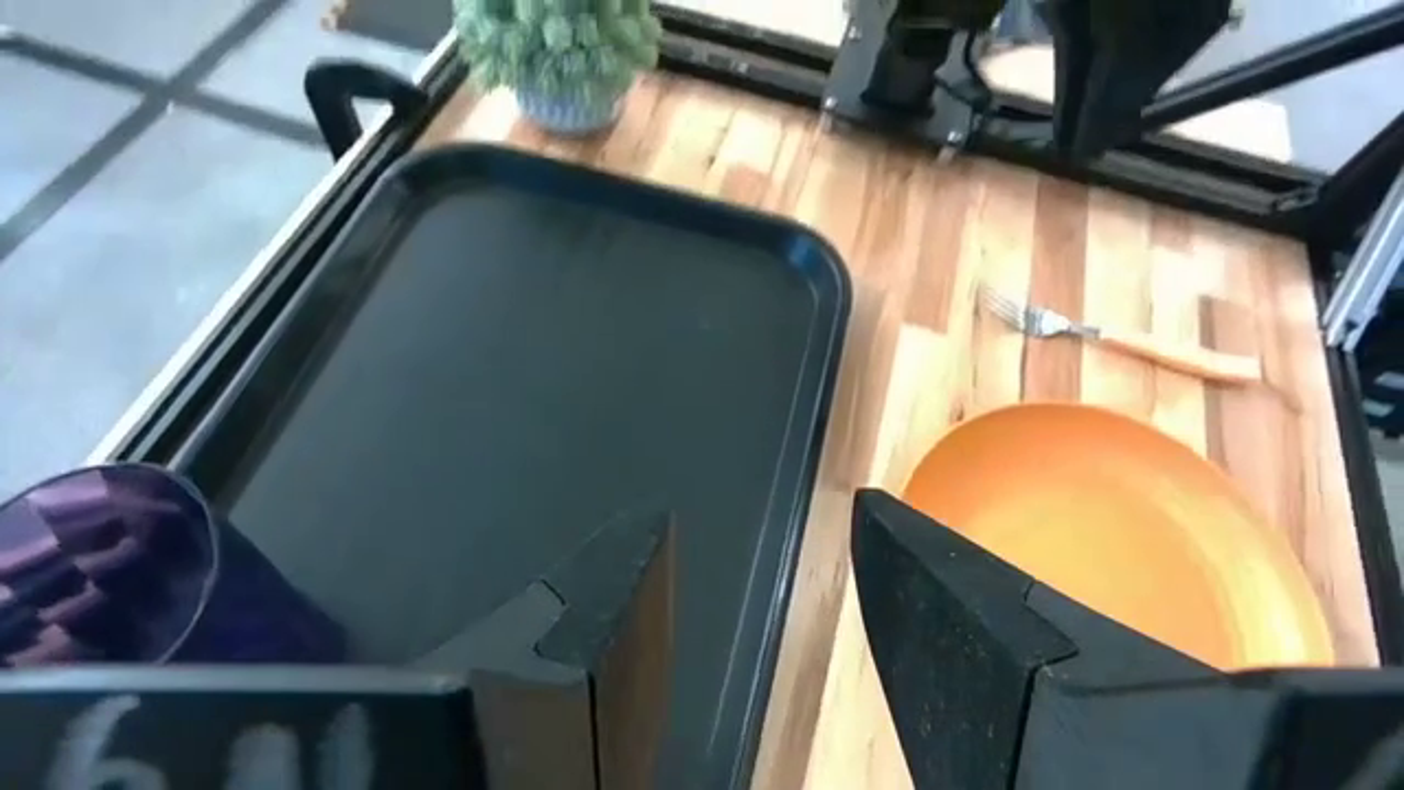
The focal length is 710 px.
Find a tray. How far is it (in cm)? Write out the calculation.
Position in the image: (542, 363)
Endpoints: (237, 377), (802, 522)
Size in pixels = √((802 − 237)² + (522 − 377)²) = 583 px
Real size ≈ 36.2 cm
Distance = focal length × real size ÷ size in pixels = 710 × 36.2 ÷ 583 = 44.1 cm
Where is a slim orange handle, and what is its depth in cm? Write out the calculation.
Position in the image: (1231, 369)
Endpoints: (1099, 339), (1259, 375)
Size in pixels = √((1259 − 1099)² + (375 − 339)²) = 164 px
Real size ≈ 12.0 cm
Distance = focal length × real size ÷ size in pixels = 710 × 12.0 ÷ 164 = 52.0 cm
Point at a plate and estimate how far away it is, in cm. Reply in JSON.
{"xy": [1056, 481], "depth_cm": 47.0}
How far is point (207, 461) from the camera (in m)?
0.417
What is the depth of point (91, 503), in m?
0.264
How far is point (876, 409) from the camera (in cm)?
48.9
